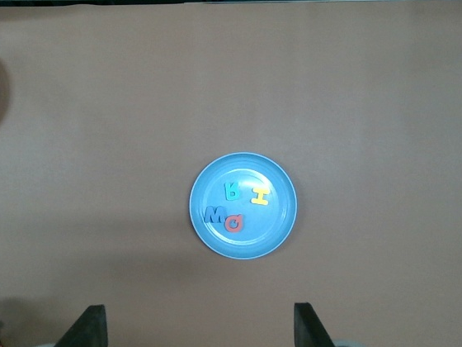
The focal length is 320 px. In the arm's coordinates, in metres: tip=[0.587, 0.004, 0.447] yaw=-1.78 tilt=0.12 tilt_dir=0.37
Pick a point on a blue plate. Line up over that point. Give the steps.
Blue plate: at (242, 202)
Going straight down, the gripper lands at: (229, 218)
Offset right in the image ≈ 0.026 m
Offset up in the image ≈ 0.032 m
Image right, in the arm's axes = (cos(yaw), sin(yaw)) = (cos(-1.78), sin(-1.78)) = (-0.208, -0.978)
Image up, in the arm's axes = (-sin(yaw), cos(yaw)) = (0.978, -0.208)
Move = offset right × image right + offset up × image up = 0.026 × (-0.208, -0.978) + 0.032 × (0.978, -0.208) = (0.026, -0.032) m
Goal = tip + move = (0.587, 0.004) + (0.026, -0.032) = (0.613, -0.028) m
Length of the move = √(0.026² + (-0.032)²) = 0.041 m
Lined up before the move (within 0.02 m)? 0.041 ≥ 0.02, so no
